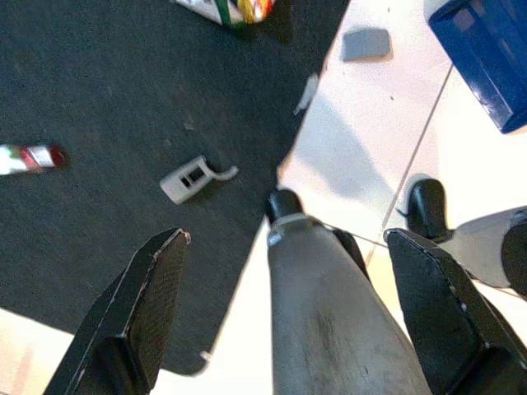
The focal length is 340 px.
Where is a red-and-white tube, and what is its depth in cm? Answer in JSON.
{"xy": [30, 156], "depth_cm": 60.3}
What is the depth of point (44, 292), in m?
0.659
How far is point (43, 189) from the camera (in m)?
0.638
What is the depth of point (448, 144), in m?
0.648
